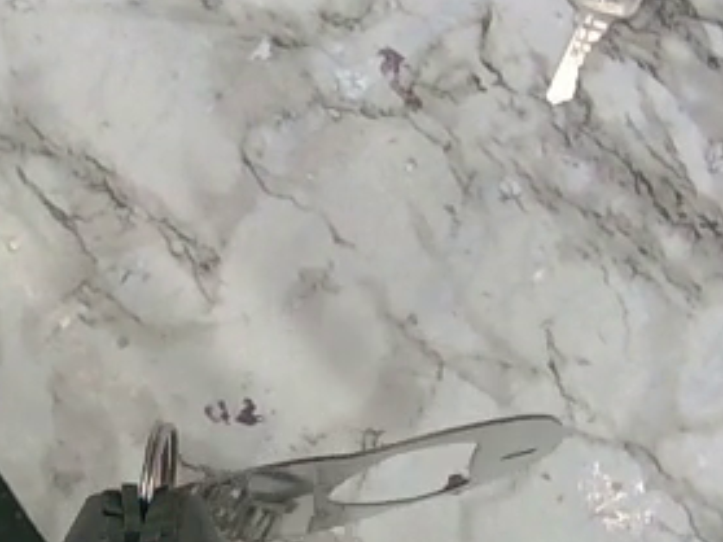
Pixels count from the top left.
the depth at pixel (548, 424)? 36.7cm
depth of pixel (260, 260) 37.4cm
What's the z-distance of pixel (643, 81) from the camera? 37.4cm
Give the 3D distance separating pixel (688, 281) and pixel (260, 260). 14.7cm
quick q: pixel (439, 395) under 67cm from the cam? Yes
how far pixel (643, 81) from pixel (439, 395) 12.8cm
